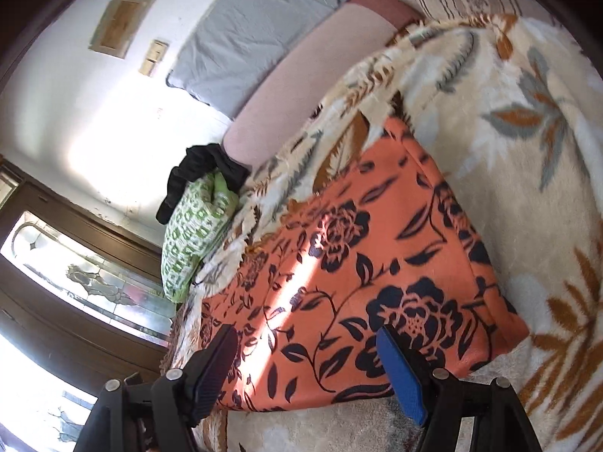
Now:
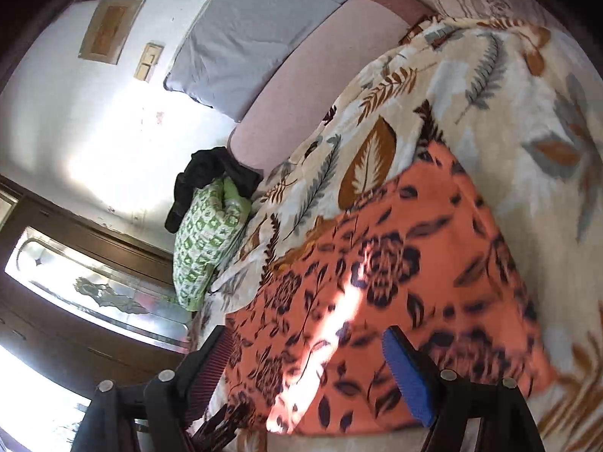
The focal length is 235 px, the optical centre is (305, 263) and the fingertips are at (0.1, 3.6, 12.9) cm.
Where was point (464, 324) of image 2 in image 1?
[410, 277]
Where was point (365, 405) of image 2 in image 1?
[310, 370]
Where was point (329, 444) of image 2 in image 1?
[280, 421]
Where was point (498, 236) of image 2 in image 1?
[441, 184]
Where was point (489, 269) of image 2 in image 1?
[432, 217]
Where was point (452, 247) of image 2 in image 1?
[397, 204]
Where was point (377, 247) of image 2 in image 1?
[334, 217]
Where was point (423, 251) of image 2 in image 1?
[372, 213]
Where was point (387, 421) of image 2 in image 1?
[332, 389]
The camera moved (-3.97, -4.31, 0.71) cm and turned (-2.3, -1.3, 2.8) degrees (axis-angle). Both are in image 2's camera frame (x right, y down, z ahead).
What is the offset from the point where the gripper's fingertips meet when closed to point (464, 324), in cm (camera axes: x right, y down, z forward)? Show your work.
Same point in image 1: (410, 277)
Lens distortion: too large to triangulate
Depth by eye ≈ 13.1 cm
Right of the camera ≈ 11.0 cm
Down from the camera ≈ 4.2 cm
From the fingertips = (right, down, depth) - fingertips = (11.0, 4.2, 13.1) - (0.1, 3.6, 12.9) = (10.9, 0.6, 0.2) cm
Would the fingertips close on that exact spot? no
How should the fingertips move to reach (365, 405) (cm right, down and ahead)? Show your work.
Same point in image 1: (310, 370)
Lens distortion: too large to triangulate
Depth by eye ≈ 16.7 cm
Right of the camera ≈ 5.1 cm
Down from the camera ≈ 11.9 cm
From the fingertips = (right, down, depth) - fingertips = (5.1, 11.9, 16.7) - (0.1, 3.6, 12.9) = (5.0, 8.3, 3.8) cm
Would the fingertips close on that exact spot? no
